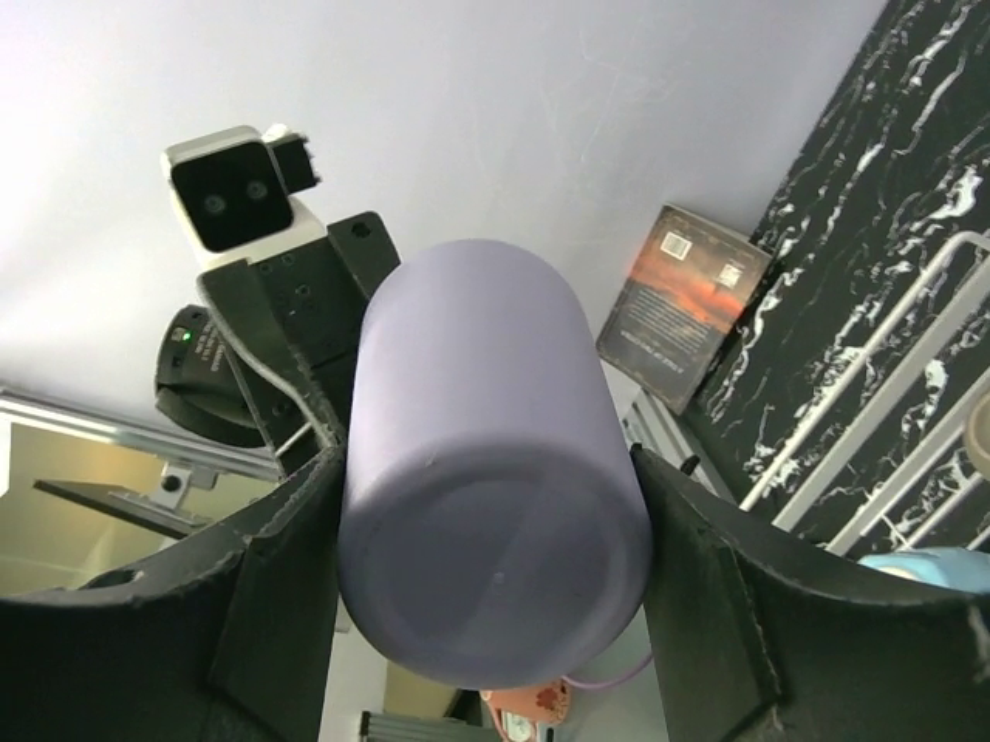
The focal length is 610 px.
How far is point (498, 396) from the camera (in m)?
0.108
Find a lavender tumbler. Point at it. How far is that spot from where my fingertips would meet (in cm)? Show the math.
Where the fingertips would meet: pixel (493, 456), depth ≈ 14.9 cm
Lavender tumbler: pixel (497, 541), depth ≈ 10.5 cm
Ahead = object depth - fingertip depth = 10.5 - 14.9 = -4.4 cm
Right of the fingertips ≈ 0.1 cm
Down from the fingertips ≈ 0.9 cm
Straight-line distance = sqrt(ahead^2 + right^2 + down^2) = sqrt((-4.4)^2 + 0.1^2 + 0.9^2) = 4.5 cm
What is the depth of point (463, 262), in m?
0.156
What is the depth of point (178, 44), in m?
0.609
